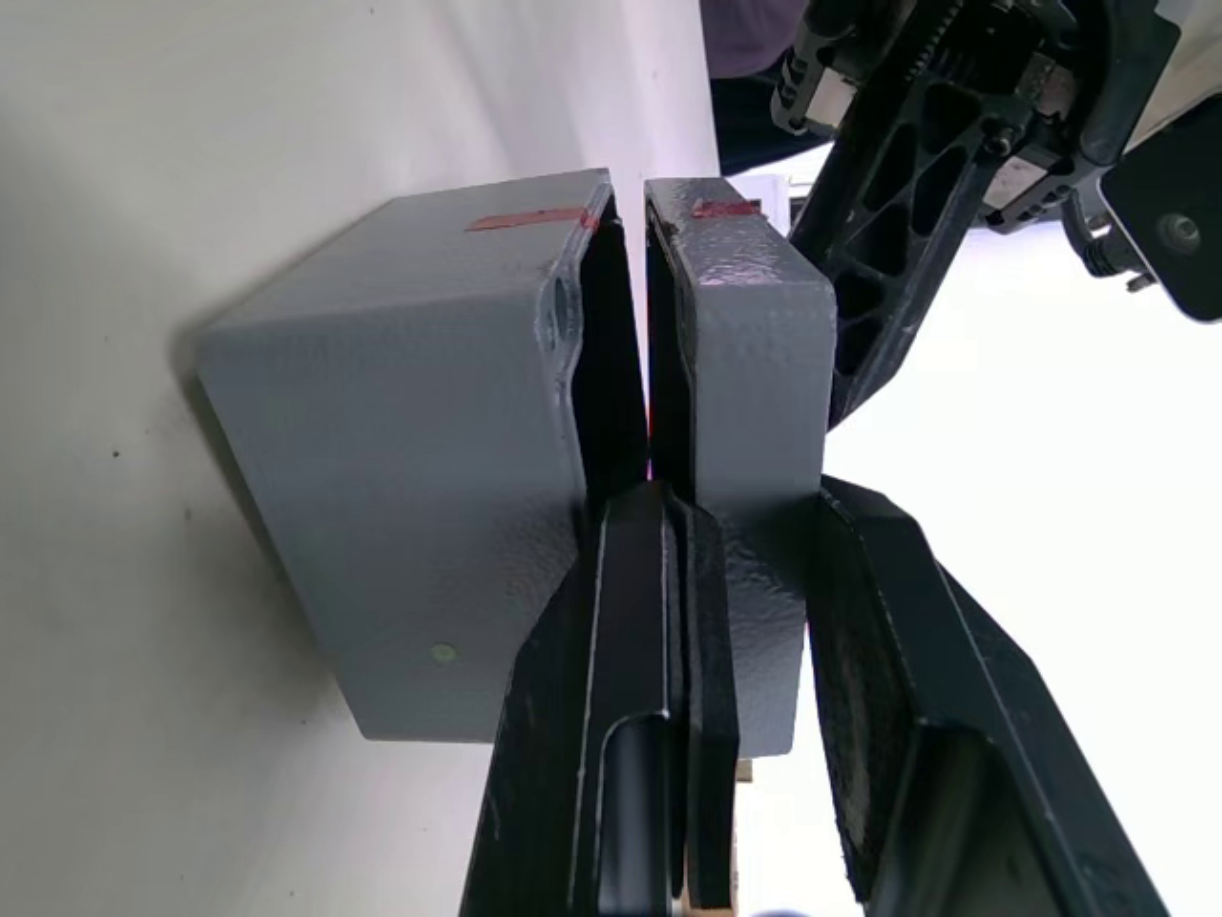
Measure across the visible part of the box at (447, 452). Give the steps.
Actual size ≈ 4.2 cm
Edge pixels: (223, 434), (581, 463)
Apparent size = sqrt((581 - 223)^2 + (463 - 434)^2) = 359 px
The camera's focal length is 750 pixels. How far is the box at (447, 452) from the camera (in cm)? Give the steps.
Depth = focal length * actual size / apparent size = 750 * 4.2 / 359 = 8.8 cm
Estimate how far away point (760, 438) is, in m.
0.083
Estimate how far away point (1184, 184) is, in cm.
14.1
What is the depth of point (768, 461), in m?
0.085
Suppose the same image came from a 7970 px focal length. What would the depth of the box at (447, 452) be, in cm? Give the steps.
Depth = focal length * actual size / apparent size = 7970 * 4.2 / 359 = 93.2 cm
